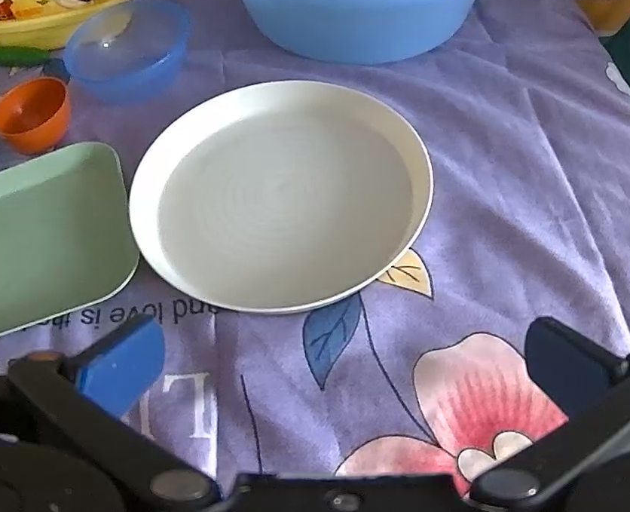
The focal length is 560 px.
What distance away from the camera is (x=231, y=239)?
1.119 feet

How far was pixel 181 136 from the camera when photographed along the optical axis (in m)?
0.378

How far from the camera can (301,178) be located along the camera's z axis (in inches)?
14.44

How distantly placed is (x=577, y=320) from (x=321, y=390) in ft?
0.488

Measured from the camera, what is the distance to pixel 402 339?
296mm

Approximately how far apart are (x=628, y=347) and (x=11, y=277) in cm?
38.1

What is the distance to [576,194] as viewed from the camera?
348 millimetres

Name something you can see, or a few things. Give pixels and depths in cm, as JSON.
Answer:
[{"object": "green square plate", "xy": [40, 242], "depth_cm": 34.6}, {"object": "white round plate", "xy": [281, 208], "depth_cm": 35.3}, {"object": "blue bowl", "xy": [126, 50], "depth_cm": 44.2}, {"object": "orange bowl", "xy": [32, 114], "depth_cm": 40.1}]

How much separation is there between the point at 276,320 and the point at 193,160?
0.143 meters

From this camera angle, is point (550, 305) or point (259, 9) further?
point (259, 9)

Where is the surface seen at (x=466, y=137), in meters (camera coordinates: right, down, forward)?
(0.106, -0.082, 0.378)

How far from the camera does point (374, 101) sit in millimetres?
376

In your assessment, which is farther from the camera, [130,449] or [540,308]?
[540,308]

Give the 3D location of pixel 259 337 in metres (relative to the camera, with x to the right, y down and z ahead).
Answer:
(-0.030, 0.044, 0.297)

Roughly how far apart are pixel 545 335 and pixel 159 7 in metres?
0.422

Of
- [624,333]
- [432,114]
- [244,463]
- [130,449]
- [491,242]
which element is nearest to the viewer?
[130,449]

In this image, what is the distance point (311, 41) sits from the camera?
406 mm

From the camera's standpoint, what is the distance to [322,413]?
27.8 centimetres
